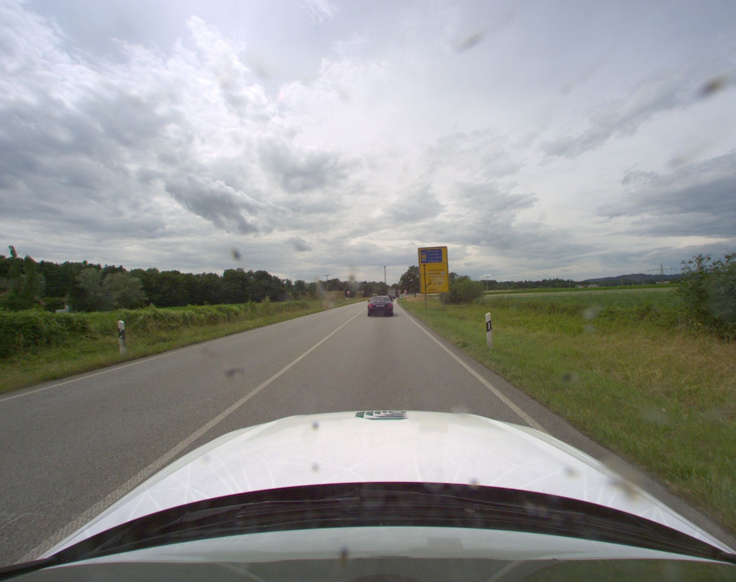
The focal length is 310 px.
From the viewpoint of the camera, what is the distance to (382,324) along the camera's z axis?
647 inches

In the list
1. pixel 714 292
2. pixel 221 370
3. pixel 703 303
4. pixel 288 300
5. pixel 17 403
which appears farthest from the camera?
pixel 288 300

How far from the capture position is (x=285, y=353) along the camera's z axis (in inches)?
335

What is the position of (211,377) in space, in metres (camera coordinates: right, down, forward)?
(-3.05, 1.66, 6.18)

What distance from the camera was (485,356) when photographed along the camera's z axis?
274 inches

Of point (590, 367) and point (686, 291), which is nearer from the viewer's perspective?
point (590, 367)

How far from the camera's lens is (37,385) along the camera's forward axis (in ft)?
19.5

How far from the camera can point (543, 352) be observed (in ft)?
26.4

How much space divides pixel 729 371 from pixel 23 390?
42.8ft

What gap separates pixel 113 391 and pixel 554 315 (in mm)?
18351

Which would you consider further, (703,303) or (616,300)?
(616,300)

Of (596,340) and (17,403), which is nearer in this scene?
(17,403)

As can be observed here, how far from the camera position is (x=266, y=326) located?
17389mm

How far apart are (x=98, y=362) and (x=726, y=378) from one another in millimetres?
12311

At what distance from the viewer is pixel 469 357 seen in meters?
7.47

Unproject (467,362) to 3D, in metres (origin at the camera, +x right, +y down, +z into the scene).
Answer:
(2.23, 1.57, 6.89)

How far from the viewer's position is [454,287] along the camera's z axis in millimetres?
39041

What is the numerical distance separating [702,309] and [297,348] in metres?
12.8

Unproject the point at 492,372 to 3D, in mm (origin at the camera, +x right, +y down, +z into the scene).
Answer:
(2447, 1566, 6017)

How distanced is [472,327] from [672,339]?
6.71 metres

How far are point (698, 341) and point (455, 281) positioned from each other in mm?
35833

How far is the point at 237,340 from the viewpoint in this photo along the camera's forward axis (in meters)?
11.5

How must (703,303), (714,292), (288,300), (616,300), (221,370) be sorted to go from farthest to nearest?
(288,300) → (616,300) → (703,303) → (714,292) → (221,370)
